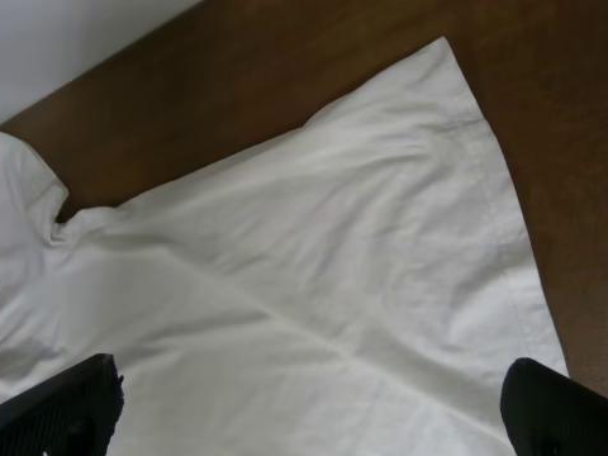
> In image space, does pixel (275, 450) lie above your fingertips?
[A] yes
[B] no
[B] no
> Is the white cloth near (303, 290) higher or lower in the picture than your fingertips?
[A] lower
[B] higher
[B] higher
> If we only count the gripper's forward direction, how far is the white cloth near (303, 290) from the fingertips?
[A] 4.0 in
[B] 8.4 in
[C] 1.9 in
[B] 8.4 in
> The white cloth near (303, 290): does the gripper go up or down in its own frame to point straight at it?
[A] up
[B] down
[B] down
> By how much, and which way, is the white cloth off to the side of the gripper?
Left: 0.3 in.
